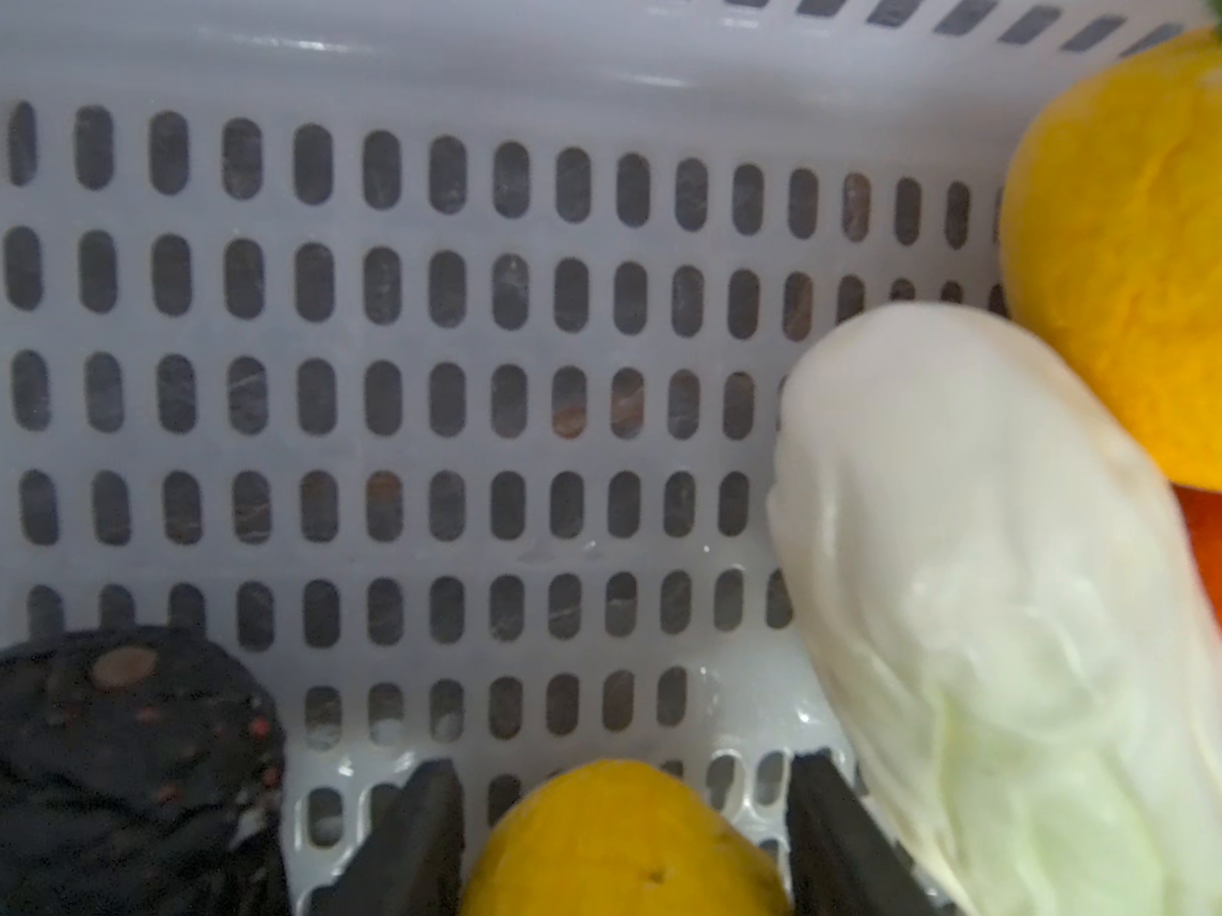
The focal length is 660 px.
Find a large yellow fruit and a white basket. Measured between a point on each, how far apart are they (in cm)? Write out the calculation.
Large yellow fruit: at (622, 902), depth ≈ 7.5 cm
White basket: at (590, 111), depth ≈ 9.9 cm
Offset in the image plane ≈ 9.4 cm
Depth offset = 9.9 - 7.5 = 2.4 cm
Straight-line distance = √(offset in the image plane² + depth offset²) = √(9.4² + 2.4²) = 9.7 cm
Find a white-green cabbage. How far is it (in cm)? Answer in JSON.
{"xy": [1081, 783], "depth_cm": 7.2}
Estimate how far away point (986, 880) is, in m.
0.075
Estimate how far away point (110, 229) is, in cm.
9.2
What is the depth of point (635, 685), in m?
0.112
